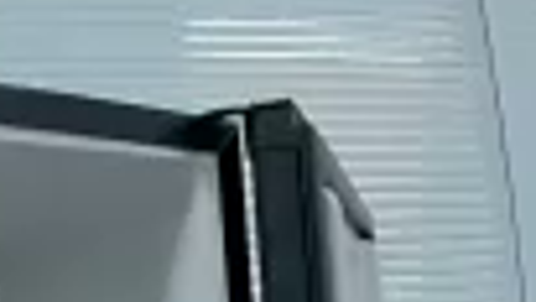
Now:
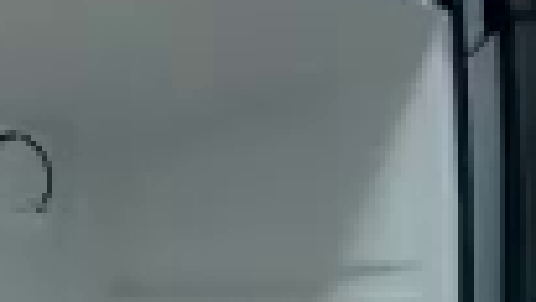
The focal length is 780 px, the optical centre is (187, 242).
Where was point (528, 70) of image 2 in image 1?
[274, 189]
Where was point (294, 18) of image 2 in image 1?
[87, 184]
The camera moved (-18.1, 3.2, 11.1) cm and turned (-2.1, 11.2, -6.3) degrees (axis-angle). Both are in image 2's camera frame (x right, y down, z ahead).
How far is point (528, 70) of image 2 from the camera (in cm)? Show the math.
Match in image 1: (274, 189)
Lens distortion: too large to triangulate
Depth ≈ 31.7 cm
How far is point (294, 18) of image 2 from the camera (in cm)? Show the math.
Match in image 1: (87, 184)
Lens distortion: too large to triangulate
Depth ≈ 31.1 cm
